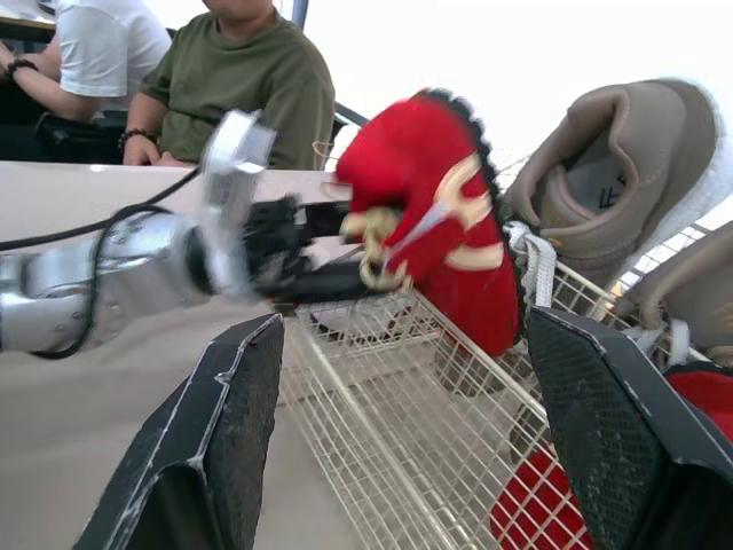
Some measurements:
1. What's the difference between how far pixel (294, 85) is and how far pixel (459, 211) is from the camera? Give it in cm. A rough figure will do. Answer in a sentence.
Measured from the camera, pixel (294, 85) sits behind pixel (459, 211) by 69 cm.
2. Give the depth of pixel (131, 147) relative to the camera. Give it in cm. A rough figure will do. Answer in a sentence.
From the viewpoint of this photo, pixel (131, 147) is 102 cm away.
3. Looking at this photo, would you say pixel (609, 389) is nearer to the camera than pixel (234, 115)? Reply YES or NO.
YES
